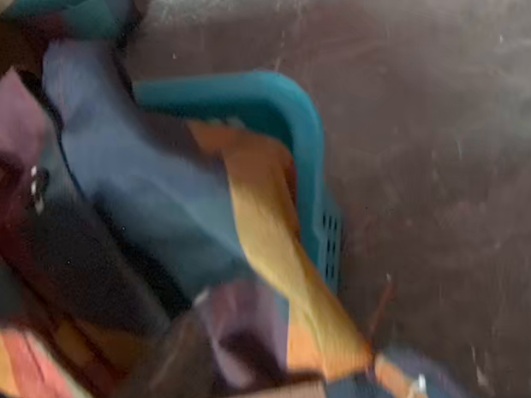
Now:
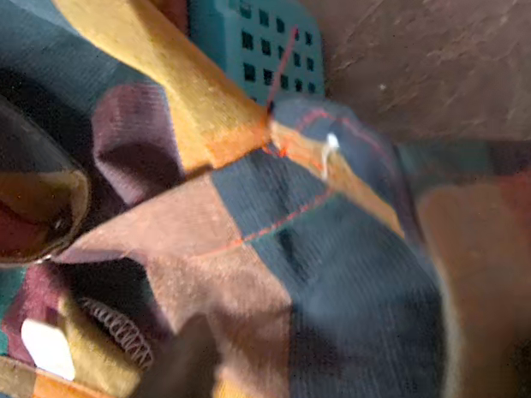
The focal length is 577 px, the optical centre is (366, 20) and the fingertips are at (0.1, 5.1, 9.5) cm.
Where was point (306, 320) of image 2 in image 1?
out of view
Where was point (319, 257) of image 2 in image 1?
out of view
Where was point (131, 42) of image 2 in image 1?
[292, 279]
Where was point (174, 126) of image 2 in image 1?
[287, 331]
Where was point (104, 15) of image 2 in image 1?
[275, 257]
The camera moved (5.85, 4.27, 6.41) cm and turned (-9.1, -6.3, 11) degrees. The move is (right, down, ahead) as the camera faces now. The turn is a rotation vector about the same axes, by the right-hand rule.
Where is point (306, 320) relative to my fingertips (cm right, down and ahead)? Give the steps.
Same point in image 1: out of view, so can't triangulate
Depth: about 12.2 cm
Right of the camera: about -1.3 cm
Down from the camera: about 5.9 cm
From the fingertips = (right, down, depth) - fingertips = (-1.3, 5.9, 12.2) - (0.1, 5.1, 9.5) = (-1.4, 0.8, 2.7) cm
Between the fingers? no
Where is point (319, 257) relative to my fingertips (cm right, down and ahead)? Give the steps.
Same point in image 1: out of view, so can't triangulate
Depth: about 12.0 cm
Right of the camera: about -1.0 cm
Down from the camera: about 4.6 cm
From the fingertips = (right, down, depth) - fingertips = (-1.0, 4.6, 12.0) - (0.1, 5.1, 9.5) = (-1.1, -0.5, 2.5) cm
Between the fingers? no
